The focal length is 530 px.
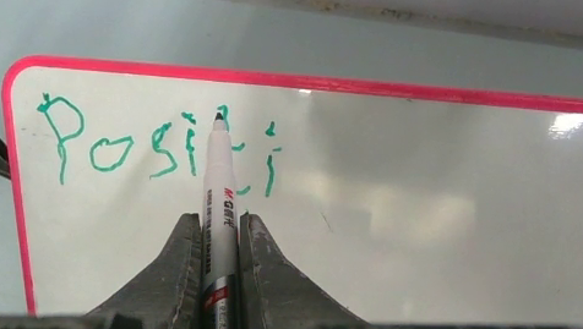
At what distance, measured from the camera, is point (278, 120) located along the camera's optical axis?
0.822 ft

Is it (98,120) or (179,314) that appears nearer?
(179,314)

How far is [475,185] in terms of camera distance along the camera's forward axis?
23.9cm

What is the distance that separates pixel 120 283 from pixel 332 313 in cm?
25.0

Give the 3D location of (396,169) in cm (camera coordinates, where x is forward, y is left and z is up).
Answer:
(24.4, -4.6, -0.2)

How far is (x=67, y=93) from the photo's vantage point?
0.897 ft

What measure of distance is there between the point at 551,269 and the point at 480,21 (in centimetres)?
39.7

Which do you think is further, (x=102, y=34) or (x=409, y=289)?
(x=102, y=34)

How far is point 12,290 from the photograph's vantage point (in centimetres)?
45.7

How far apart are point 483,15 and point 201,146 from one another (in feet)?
1.364

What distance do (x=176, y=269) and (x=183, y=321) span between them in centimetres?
2.3

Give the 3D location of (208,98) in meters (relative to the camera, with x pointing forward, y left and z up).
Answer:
(0.256, 0.041, 0.032)

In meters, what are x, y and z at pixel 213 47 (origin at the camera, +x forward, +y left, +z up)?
(0.587, 0.089, 0.132)

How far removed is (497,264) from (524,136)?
59 millimetres

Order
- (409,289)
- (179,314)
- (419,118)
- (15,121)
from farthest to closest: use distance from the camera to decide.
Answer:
(15,121)
(409,289)
(419,118)
(179,314)

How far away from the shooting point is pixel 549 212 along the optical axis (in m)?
0.235

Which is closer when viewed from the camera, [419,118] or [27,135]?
[419,118]

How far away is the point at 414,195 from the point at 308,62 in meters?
0.337

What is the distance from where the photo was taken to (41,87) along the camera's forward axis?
0.908ft

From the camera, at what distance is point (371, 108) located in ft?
0.784

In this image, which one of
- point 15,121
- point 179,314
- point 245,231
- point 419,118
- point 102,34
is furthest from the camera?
point 102,34

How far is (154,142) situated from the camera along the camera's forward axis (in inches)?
10.59

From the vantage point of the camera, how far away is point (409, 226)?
0.251m
